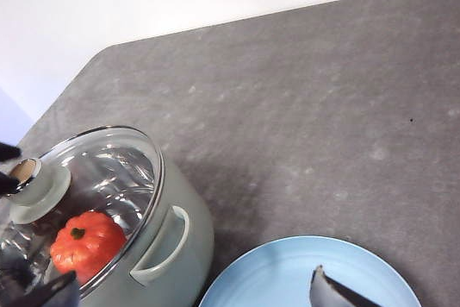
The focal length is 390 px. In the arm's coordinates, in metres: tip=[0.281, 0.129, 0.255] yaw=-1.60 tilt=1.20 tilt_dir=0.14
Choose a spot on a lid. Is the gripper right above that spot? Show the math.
Lid: at (105, 170)
Going straight down, the gripper lands: below the image
Gap right in the image ≈ -0.174 m
Gap up in the image ≈ 0.290 m
Image right, in the arm's axes = (cos(yaw), sin(yaw)) = (cos(-1.60), sin(-1.60)) = (-0.029, -1.000)
Image up, in the arm's axes = (-sin(yaw), cos(yaw)) = (1.000, -0.029)
Move = gap right × image right + gap up × image up = -0.174 × (-0.029, -1.000) + 0.290 × (1.000, -0.029) = (0.295, 0.166) m
New position = tip + move = (0.281, 0.129) + (0.295, 0.166) = (0.576, 0.295) m
Distance to move = √(0.295² + 0.166²) = 0.338 m
Lined up (within 0.02 m)? 0.338 ≥ 0.02, so no
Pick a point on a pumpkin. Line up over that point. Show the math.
Pumpkin: at (90, 239)
Going straight down, the gripper lands: below the image
Gap right in the image ≈ -0.173 m
Gap up in the image ≈ 0.182 m
Image right, in the arm's axes = (cos(yaw), sin(yaw)) = (cos(-1.60), sin(-1.60)) = (-0.029, -1.000)
Image up, in the arm's axes = (-sin(yaw), cos(yaw)) = (1.000, -0.029)
Move = gap right × image right + gap up × image up = -0.173 × (-0.029, -1.000) + 0.182 × (1.000, -0.029) = (0.187, 0.168) m
New position = tip + move = (0.281, 0.129) + (0.187, 0.168) = (0.468, 0.297) m
Distance to move = √(0.187² + 0.168²) = 0.251 m
Lined up before moving (within 0.02 m)? 0.251 ≥ 0.02, so no
